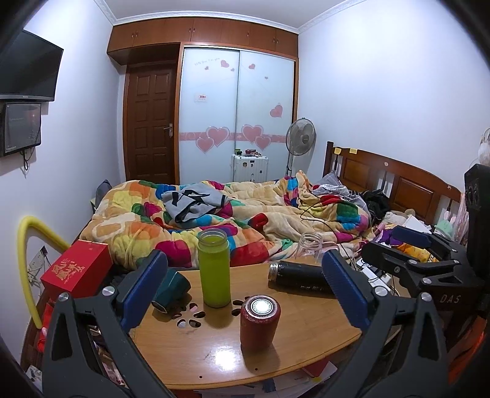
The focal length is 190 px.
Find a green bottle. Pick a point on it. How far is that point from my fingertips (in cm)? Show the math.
Where the fingertips would meet: at (245, 247), depth ≈ 13.1 cm
Green bottle: at (213, 252), depth ≈ 32.8 cm
Forward = object depth - fingertip depth = 32.8 - 13.1 = 19.7 cm
Right of the fingertips ≈ -5.7 cm
Down from the fingertips ≈ 6.3 cm
Straight-line distance = sqrt(forward^2 + right^2 + down^2) = sqrt(19.7^2 + (-5.7)^2 + 6.3^2) = 21.5 cm
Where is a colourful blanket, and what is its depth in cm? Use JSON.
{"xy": [266, 217], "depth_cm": 87.9}
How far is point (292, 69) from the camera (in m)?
2.128
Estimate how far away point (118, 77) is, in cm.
192.1
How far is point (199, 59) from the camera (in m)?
1.817
